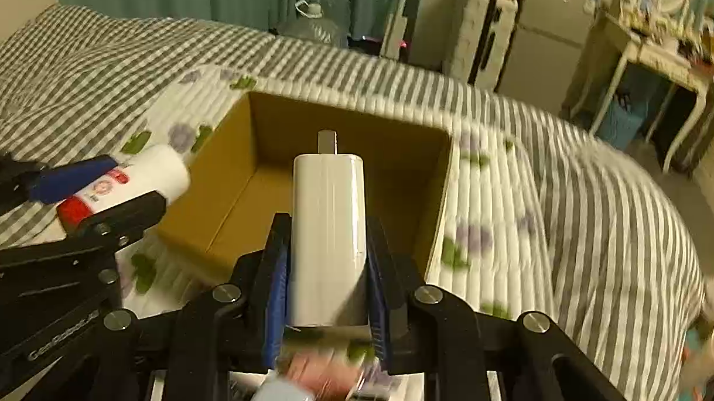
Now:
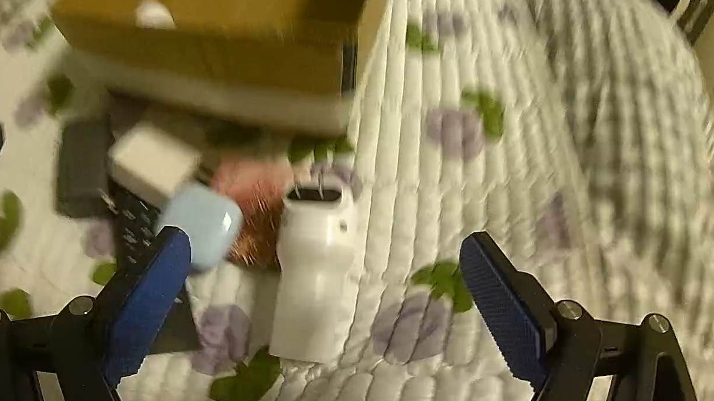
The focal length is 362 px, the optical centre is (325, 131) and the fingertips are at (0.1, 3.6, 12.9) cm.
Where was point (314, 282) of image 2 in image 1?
out of view
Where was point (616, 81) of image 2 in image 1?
[604, 291]
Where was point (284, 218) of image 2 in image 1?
out of view
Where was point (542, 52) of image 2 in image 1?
[549, 266]
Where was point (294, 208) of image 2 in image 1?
out of view
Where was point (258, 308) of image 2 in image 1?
out of view
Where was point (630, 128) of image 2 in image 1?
[607, 332]
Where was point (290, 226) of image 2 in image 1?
out of view
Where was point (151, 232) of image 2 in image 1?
out of view
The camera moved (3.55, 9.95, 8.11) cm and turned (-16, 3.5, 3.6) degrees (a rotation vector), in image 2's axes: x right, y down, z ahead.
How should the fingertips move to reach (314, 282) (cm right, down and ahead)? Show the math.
Match in image 1: out of view, so can't triangulate
Depth ≈ 17.2 cm
Right of the camera ≈ -0.6 cm
Down from the camera ≈ 7.6 cm
From the fingertips = (right, down, depth) − fingertips = (-0.6, 7.6, 17.2) − (0.1, 3.6, 12.9) = (-0.7, 4.0, 4.3) cm
Between the fingers? no
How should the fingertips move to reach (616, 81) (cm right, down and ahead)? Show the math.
Match in image 1: (604, 291)
Lens distortion: too large to triangulate
Depth ≈ 20.5 cm
Right of the camera ≈ 21.9 cm
Down from the camera ≈ -3.8 cm
From the fingertips = (right, down, depth) − fingertips = (21.9, -3.8, 20.5) − (0.1, 3.6, 12.9) = (21.8, -7.4, 7.6) cm
Between the fingers? no
